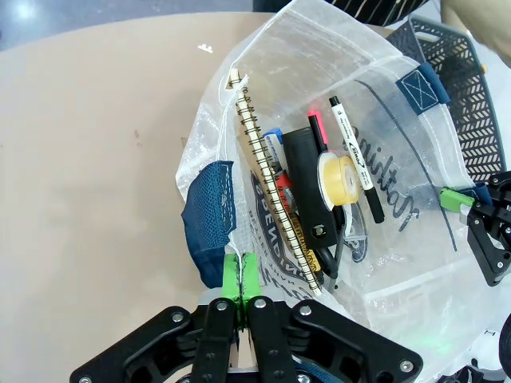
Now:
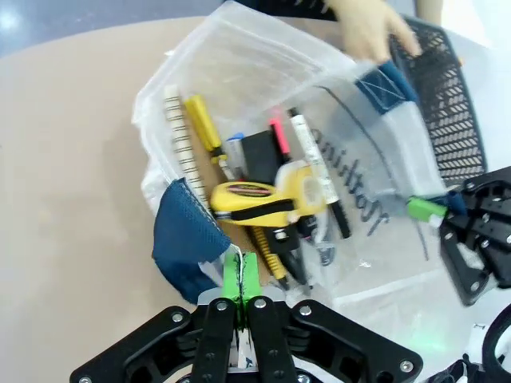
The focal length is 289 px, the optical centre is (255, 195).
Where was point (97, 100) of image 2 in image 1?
[127, 90]
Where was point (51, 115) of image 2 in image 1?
[79, 103]
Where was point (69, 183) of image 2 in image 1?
[97, 172]
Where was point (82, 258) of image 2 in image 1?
[107, 248]
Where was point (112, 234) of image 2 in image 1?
[139, 225]
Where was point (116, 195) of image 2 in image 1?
[145, 185]
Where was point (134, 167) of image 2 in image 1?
[164, 159]
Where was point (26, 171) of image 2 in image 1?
[52, 158]
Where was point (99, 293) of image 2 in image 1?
[123, 283]
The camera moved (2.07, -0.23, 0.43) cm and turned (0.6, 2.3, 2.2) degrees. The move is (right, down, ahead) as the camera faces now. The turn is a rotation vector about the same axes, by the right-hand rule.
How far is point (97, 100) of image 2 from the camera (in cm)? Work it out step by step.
Match in image 1: (127, 90)
Lens distortion: too large to triangulate
Estimated depth: about 31.5 cm
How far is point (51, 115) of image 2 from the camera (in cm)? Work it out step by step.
Match in image 1: (79, 103)
Lens distortion: too large to triangulate
Estimated depth: about 29.1 cm
